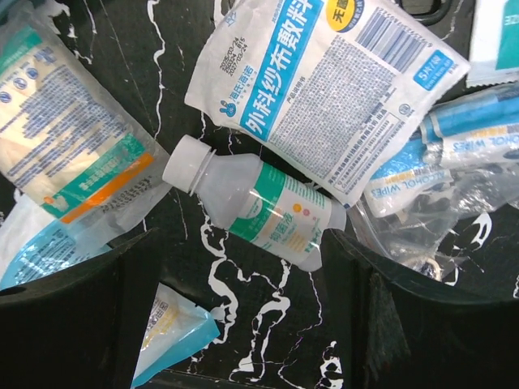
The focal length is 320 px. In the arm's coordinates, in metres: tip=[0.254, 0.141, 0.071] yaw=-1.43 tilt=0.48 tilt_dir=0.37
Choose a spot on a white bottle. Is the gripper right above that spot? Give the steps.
White bottle: at (251, 200)
Where the gripper would land: (247, 217)
Offset right in the picture ≈ 0.002 m
Offset up in the picture ≈ 0.009 m
Picture right, in the arm's axes = (cos(yaw), sin(yaw)) = (cos(-1.43), sin(-1.43)) = (0.140, -0.990)
Picture up, in the arm's axes = (-sin(yaw), cos(yaw)) = (0.990, 0.140)
Move = offset right · picture right + offset up · picture up = 0.002 · (0.140, -0.990) + 0.009 · (0.990, 0.140) = (0.009, -0.001) m
Goal = tip + move = (0.254, 0.141) + (0.009, -0.001) = (0.263, 0.140) m
Length of the move = √(0.009² + (-0.001)²) = 0.009 m
Lined up (within 0.02 m)? 0.009 < 0.02, so yes
